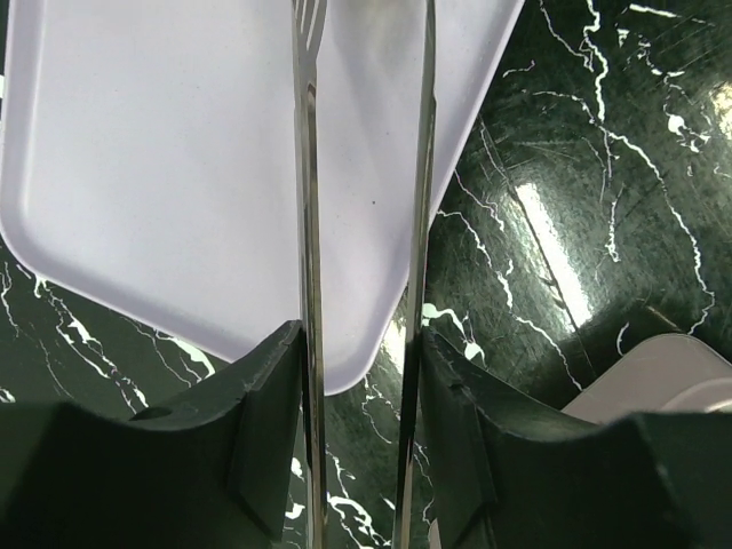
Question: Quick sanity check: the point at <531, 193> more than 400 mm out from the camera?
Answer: No

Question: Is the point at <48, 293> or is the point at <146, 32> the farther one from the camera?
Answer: The point at <48, 293>

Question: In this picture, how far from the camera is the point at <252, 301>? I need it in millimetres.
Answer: 236 mm

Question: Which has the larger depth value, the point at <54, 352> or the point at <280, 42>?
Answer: The point at <54, 352>

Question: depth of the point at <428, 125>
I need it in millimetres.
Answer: 194 mm

